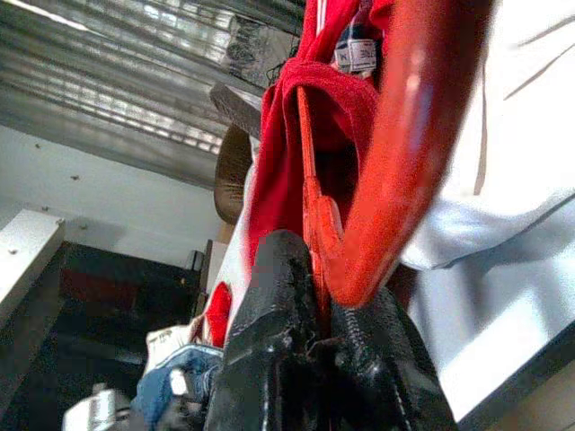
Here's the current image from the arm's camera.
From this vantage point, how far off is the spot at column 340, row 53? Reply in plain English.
It's roughly 244 millimeters from the lens.
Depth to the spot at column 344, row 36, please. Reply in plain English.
It's 242 millimeters away.
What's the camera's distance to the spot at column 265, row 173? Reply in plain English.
162 millimeters or so.
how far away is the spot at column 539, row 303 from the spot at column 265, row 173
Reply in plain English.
Looks like 122 millimeters.
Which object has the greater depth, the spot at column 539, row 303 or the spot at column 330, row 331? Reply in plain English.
That would be the spot at column 539, row 303.
